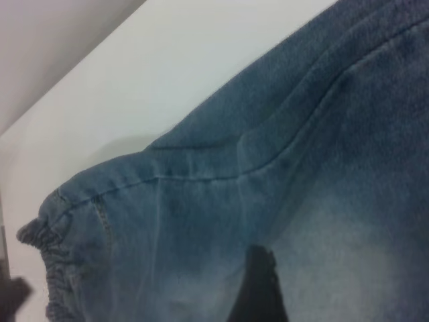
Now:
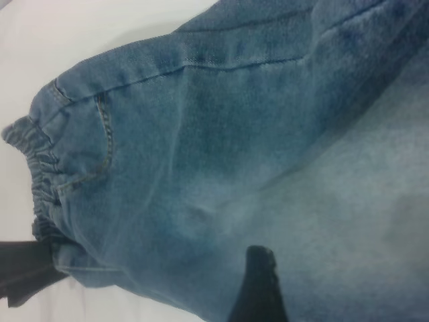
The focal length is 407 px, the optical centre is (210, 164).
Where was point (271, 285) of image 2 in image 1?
on the gripper
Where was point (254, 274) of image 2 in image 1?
on the gripper
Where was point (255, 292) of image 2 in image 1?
on the gripper
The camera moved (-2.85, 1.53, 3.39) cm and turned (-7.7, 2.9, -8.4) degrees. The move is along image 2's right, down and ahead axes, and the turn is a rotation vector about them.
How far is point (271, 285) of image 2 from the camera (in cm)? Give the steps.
In image 1: it moves with the camera, so can't triangulate
Depth ≈ 9.9 cm
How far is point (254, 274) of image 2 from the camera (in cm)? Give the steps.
In image 1: it moves with the camera, so can't triangulate
Depth ≈ 10.5 cm
